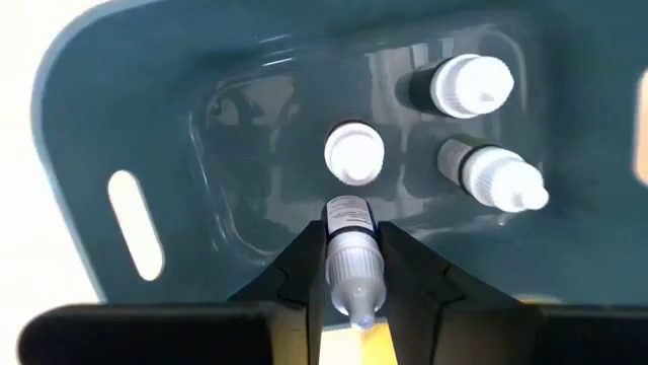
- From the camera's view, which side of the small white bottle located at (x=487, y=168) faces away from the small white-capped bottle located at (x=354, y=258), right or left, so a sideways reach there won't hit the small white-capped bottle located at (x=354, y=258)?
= right
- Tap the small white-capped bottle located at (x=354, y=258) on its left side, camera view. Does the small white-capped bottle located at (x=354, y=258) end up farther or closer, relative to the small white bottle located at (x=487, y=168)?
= closer
